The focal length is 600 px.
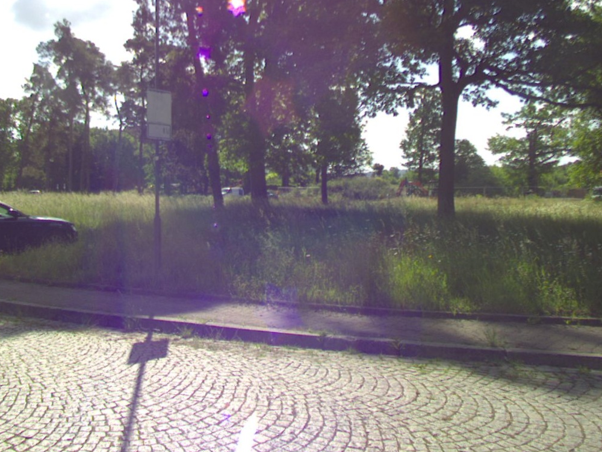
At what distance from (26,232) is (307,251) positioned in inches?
266

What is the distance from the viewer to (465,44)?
75.0 feet

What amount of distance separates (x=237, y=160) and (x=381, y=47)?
23.1m

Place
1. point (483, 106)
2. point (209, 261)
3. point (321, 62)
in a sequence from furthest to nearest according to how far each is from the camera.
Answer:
point (483, 106) > point (321, 62) > point (209, 261)

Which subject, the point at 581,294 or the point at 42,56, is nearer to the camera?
the point at 581,294

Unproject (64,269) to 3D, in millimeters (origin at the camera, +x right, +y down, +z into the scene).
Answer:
(-3946, 733, 9650)

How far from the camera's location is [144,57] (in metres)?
68.1

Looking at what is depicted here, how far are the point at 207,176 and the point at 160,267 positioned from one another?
2867 centimetres

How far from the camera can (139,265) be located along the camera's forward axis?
9340 mm

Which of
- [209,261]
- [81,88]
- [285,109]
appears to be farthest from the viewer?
[81,88]

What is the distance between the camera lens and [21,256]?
10.9m

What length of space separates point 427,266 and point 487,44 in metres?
16.1

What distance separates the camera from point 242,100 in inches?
1704

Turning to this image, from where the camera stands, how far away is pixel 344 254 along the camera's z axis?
979 cm

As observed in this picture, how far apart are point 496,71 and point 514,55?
10.2ft

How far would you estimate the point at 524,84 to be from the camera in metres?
22.6

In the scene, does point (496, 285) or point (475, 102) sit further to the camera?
point (475, 102)

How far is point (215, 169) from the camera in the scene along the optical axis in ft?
121

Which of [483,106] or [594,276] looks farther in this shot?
[483,106]

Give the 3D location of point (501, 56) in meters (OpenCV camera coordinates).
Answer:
(7.27, -6.11, 23.16)

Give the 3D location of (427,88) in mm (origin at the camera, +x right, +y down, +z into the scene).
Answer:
(4778, -5166, 23779)

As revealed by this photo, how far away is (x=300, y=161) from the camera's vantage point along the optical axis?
3817cm

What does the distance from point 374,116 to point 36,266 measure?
1973 centimetres
